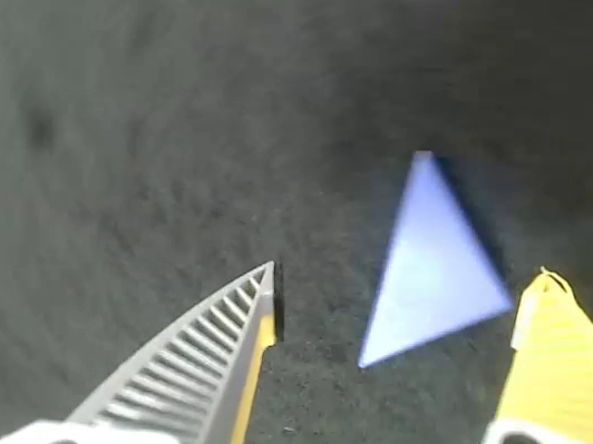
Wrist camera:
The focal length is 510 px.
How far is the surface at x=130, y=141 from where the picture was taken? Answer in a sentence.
The distance from the camera to the surface at x=130, y=141 comes out to 0.160 meters.
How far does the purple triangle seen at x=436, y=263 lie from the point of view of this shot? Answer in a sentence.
The scene depth at the purple triangle seen at x=436, y=263 is 0.141 meters.
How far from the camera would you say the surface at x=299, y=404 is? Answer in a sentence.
The surface at x=299, y=404 appears at a camera distance of 0.170 meters.
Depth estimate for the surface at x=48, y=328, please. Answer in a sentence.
The surface at x=48, y=328 sits 0.192 meters from the camera.
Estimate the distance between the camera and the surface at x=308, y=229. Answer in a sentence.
Along the camera's viewing axis, the surface at x=308, y=229 is 0.151 meters out.
